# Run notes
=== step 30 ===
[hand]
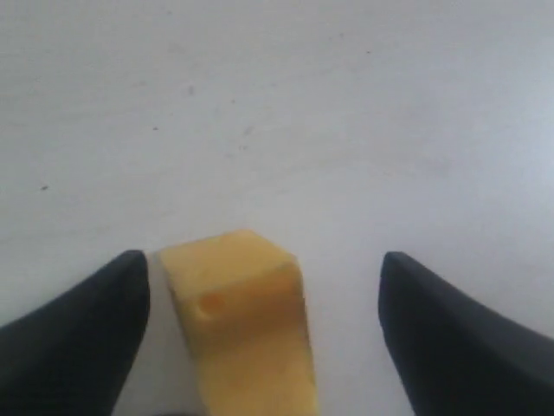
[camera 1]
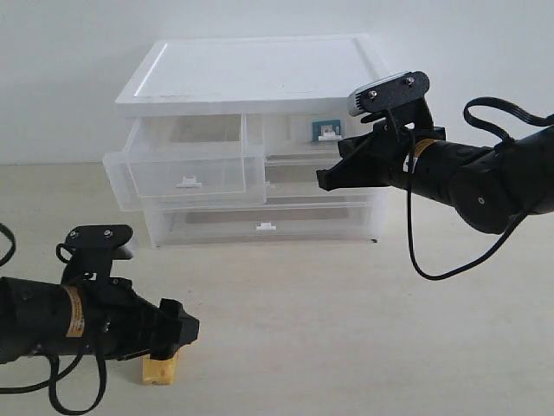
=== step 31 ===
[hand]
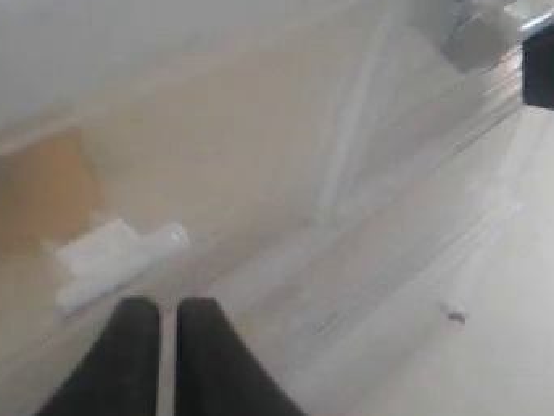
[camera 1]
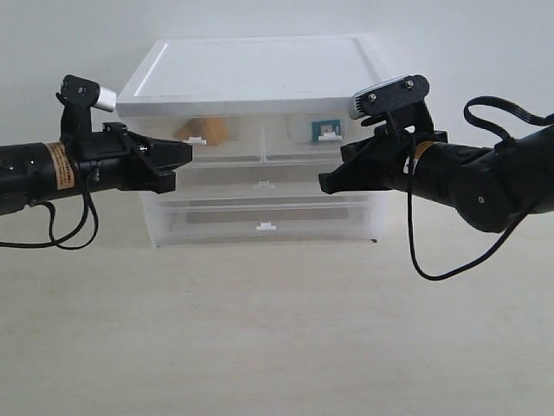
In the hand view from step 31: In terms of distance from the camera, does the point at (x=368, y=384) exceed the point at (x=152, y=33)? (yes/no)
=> Yes.
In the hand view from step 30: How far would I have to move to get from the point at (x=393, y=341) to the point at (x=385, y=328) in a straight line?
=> Around 0.6 cm, point to point.
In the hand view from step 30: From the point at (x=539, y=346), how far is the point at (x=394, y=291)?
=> Around 4.1 cm.
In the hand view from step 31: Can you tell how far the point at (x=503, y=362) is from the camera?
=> 37.8 cm or so.
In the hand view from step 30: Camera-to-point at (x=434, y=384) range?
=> About 8.3 cm from the camera.
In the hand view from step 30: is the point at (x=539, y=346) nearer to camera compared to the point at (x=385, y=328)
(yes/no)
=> Yes.
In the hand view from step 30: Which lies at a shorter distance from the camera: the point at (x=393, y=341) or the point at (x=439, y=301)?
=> Going with the point at (x=439, y=301).
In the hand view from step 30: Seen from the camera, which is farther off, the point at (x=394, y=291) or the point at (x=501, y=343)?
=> The point at (x=394, y=291) sits farther back.
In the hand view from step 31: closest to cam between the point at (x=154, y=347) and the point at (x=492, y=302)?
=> It looks like the point at (x=154, y=347) is nearer.
